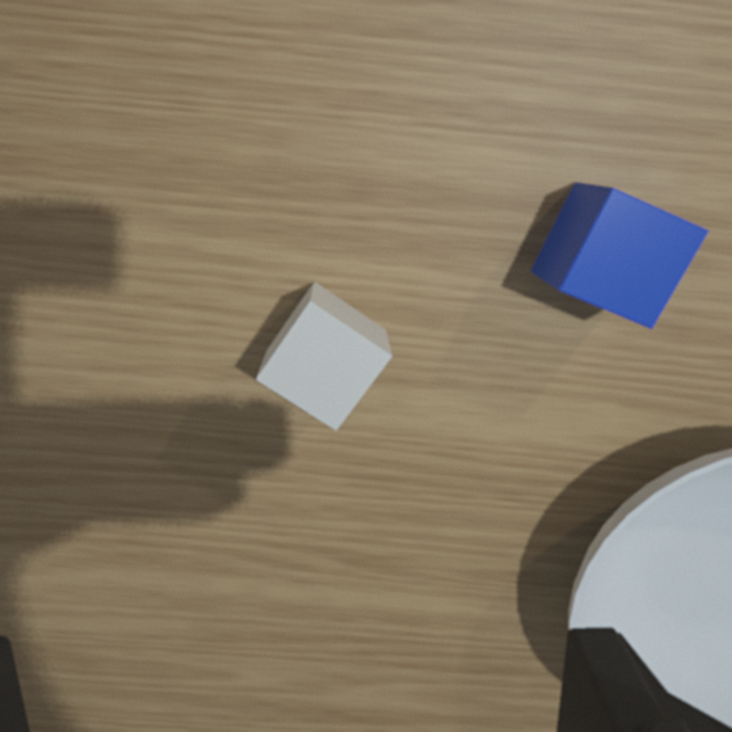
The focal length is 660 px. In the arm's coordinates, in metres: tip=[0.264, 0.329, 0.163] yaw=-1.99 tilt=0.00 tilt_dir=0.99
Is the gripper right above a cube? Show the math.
Cube: at (326, 357)
Going straight down, the gripper lands at: (321, 366)
Error right in the image ≈ 0.002 m
Error up in the image ≈ 0.004 m
Image right, in the arm's axes = (cos(yaw), sin(yaw)) = (cos(-1.99), sin(-1.99)) = (-0.407, -0.913)
Image up, in the arm's axes = (-sin(yaw), cos(yaw)) = (0.913, -0.407)
Move = error right × image right + error up × image up = 0.002 × (-0.407, -0.913) + 0.004 × (0.913, -0.407) = (0.003, -0.003) m
New position = tip + move = (0.264, 0.329) + (0.003, -0.003) = (0.267, 0.326) m
Length of the move = √(0.003² + (-0.003)²) = 0.004 m
Lined up (within 0.02 m)? 0.004 < 0.02, so yes
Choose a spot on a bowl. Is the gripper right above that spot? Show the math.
Bowl: at (723, 583)
Going straight down, the gripper lands at: (321, 366)
Error right in the image ≈ 0.217 m
Error up in the image ≈ -0.144 m
Image right, in the arm's axes = (cos(yaw), sin(yaw)) = (cos(-1.99), sin(-1.99)) = (-0.407, -0.913)
Image up, in the arm's axes = (-sin(yaw), cos(yaw)) = (0.913, -0.407)
Move = error right × image right + error up × image up = 0.217 × (-0.407, -0.913) + (-0.144) × (0.913, -0.407) = (-0.220, -0.140) m
New position = tip + move = (0.264, 0.329) + (-0.220, -0.140) = (0.044, 0.189) m
Length of the move = √((-0.220)² + (-0.140)²) = 0.261 m
Lined up (within 0.02 m)? 0.261 ≥ 0.02, so no
